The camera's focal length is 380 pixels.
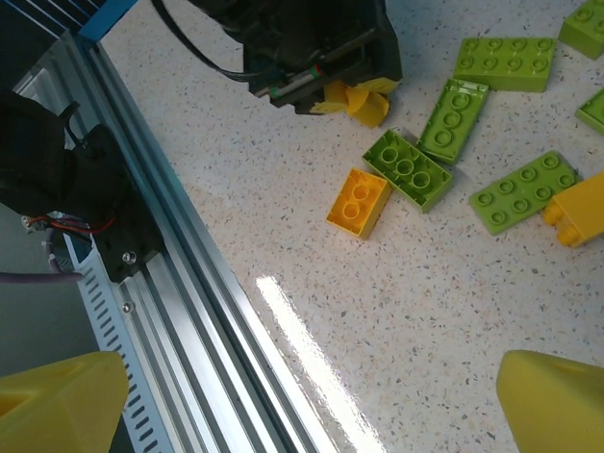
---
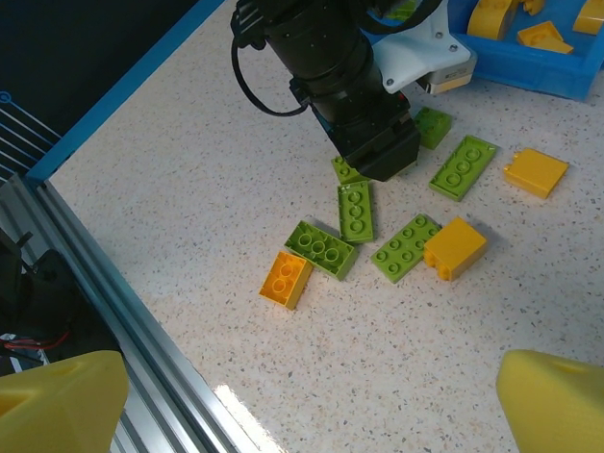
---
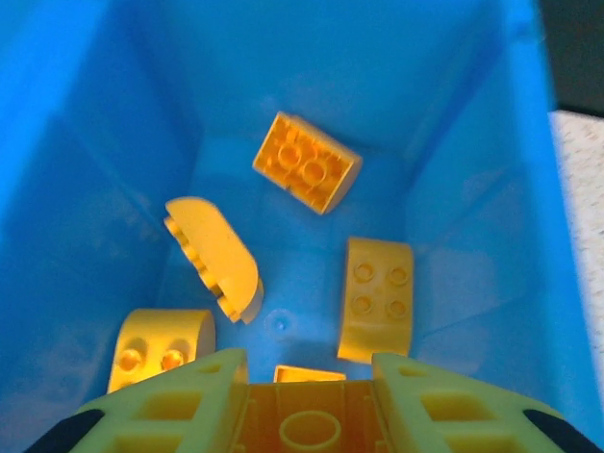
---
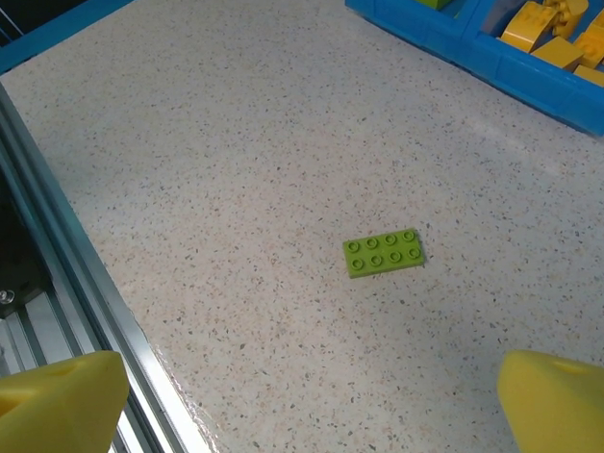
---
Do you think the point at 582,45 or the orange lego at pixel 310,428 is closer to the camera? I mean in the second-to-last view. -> The orange lego at pixel 310,428.
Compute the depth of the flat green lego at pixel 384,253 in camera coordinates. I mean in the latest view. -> 320mm.
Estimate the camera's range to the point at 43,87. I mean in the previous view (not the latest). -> 109mm.
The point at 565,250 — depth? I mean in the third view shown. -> 93mm.
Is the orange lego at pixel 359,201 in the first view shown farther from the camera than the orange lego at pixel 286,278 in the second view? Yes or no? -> No.
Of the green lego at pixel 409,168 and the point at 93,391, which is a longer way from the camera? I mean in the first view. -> The green lego at pixel 409,168.
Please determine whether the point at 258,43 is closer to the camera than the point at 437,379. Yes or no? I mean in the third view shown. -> No.
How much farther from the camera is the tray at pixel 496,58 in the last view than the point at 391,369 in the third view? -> 268mm.
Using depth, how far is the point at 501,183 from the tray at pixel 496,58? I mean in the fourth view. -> 117mm.
